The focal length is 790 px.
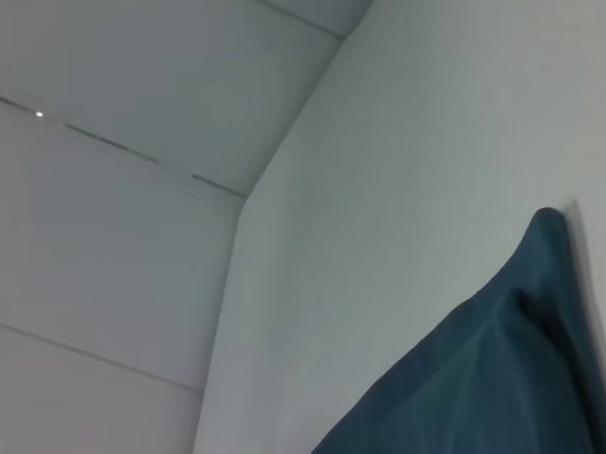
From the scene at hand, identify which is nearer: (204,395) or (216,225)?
(204,395)

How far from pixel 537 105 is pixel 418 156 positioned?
0.172 metres

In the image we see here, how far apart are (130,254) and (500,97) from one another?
766 millimetres

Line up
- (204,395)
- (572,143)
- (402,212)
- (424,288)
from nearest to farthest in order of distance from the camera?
1. (572,143)
2. (424,288)
3. (402,212)
4. (204,395)

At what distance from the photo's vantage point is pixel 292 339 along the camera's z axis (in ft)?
2.725

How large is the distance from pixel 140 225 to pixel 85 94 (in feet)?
0.729

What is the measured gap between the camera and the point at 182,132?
1267mm

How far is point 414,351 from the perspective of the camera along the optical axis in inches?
21.82

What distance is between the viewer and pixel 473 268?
51.8 centimetres

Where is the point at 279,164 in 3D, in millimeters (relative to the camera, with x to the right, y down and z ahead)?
(-36, -97, 1223)

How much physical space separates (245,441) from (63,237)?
48.5 centimetres

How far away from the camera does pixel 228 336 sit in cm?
111.1

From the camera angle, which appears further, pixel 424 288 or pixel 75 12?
pixel 75 12

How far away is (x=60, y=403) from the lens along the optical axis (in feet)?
3.392

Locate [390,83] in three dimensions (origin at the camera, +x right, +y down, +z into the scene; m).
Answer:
(0.092, -0.152, 0.838)

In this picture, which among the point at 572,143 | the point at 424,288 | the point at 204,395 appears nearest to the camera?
the point at 572,143

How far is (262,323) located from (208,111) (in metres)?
0.413

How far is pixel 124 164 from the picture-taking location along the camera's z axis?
51.17 inches

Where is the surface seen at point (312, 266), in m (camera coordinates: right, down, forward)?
(0.010, 0.042, 0.857)

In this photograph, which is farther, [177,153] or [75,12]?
[177,153]

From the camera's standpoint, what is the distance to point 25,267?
3.682 feet

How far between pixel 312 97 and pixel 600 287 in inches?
32.59

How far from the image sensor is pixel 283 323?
88.5cm
